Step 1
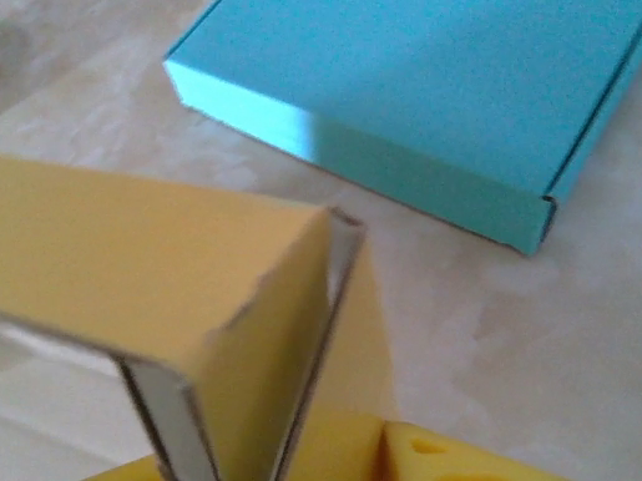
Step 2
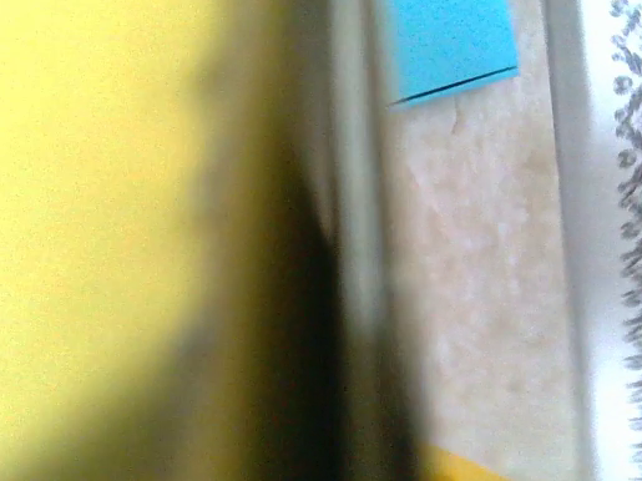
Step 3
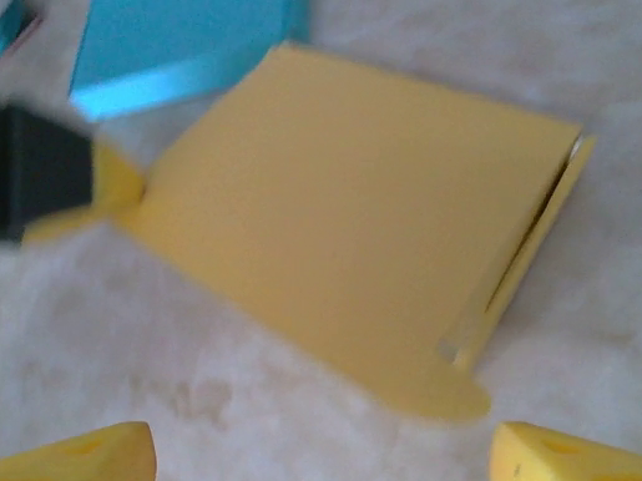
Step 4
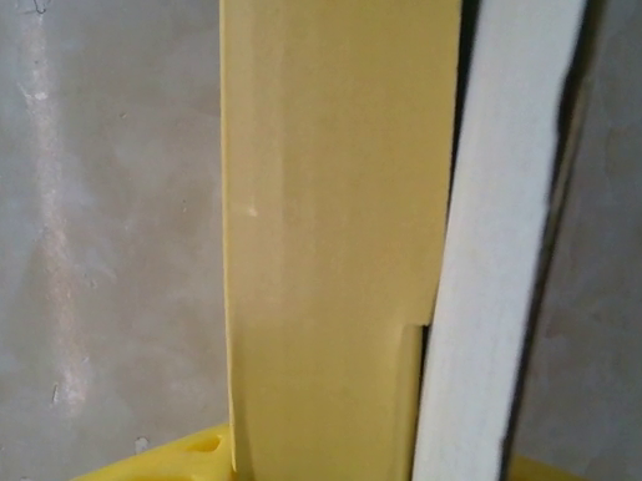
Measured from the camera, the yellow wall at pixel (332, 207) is 6.1 centimetres away.
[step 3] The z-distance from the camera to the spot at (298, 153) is 25.6 centimetres.
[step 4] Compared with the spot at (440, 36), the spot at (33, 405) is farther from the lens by 14.7 centimetres.
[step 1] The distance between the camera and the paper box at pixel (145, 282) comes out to 4.8 centimetres.
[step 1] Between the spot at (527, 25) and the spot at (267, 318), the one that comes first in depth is the spot at (267, 318).
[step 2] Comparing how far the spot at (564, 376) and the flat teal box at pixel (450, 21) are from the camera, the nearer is the flat teal box at pixel (450, 21).
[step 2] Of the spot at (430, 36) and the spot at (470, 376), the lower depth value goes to the spot at (430, 36).
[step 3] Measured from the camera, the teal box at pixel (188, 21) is 37.3 centimetres away.
